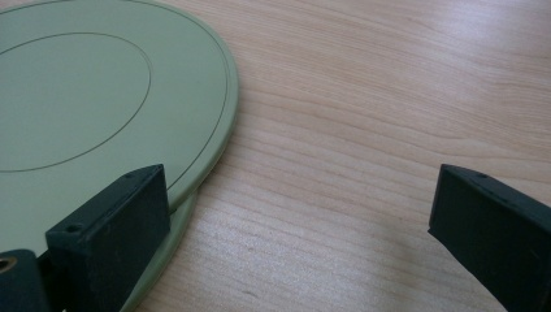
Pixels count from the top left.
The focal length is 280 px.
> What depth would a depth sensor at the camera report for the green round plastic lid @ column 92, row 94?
4.8 inches
